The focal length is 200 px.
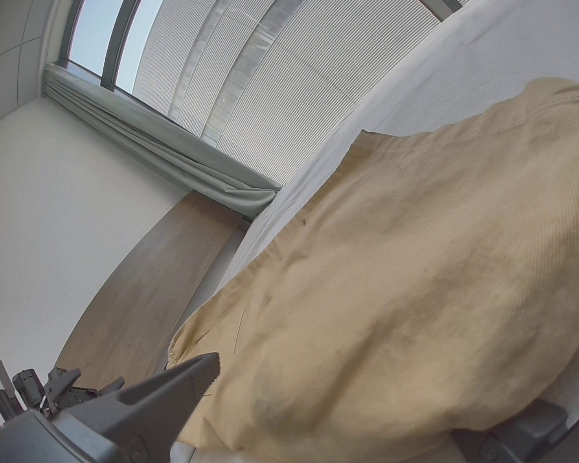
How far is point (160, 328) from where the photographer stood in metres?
0.756

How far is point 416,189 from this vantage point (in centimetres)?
9.8

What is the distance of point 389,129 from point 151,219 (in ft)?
4.159

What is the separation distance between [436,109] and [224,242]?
47.16 inches

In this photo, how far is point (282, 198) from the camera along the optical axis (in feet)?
2.483

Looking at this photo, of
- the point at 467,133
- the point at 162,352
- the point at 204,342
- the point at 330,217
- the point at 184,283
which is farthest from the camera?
the point at 184,283

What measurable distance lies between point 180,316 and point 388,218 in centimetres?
99.5

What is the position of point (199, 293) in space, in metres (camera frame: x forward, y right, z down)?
(0.984, -0.467, 0.306)

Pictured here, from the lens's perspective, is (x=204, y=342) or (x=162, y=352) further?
(x=162, y=352)

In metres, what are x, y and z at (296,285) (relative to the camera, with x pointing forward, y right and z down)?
(0.141, 0.005, 0.038)

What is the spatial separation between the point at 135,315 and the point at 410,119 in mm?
1080

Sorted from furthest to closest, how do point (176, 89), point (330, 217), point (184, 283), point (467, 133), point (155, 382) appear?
point (176, 89)
point (184, 283)
point (330, 217)
point (467, 133)
point (155, 382)

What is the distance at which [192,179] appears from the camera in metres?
1.192

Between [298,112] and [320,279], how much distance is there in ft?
3.586

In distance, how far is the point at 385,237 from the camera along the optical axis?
0.326 ft

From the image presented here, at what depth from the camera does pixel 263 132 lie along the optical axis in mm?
1110

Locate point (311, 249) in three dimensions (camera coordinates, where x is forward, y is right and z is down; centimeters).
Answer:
(16.6, 1.8, 1.5)

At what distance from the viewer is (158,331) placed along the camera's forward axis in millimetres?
741

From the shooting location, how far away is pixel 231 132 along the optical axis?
3.786ft

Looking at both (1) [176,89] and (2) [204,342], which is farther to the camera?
(1) [176,89]

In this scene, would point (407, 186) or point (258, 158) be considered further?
point (258, 158)

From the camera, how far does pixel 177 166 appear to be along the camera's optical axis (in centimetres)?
117.2

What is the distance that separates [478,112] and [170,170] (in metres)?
1.420
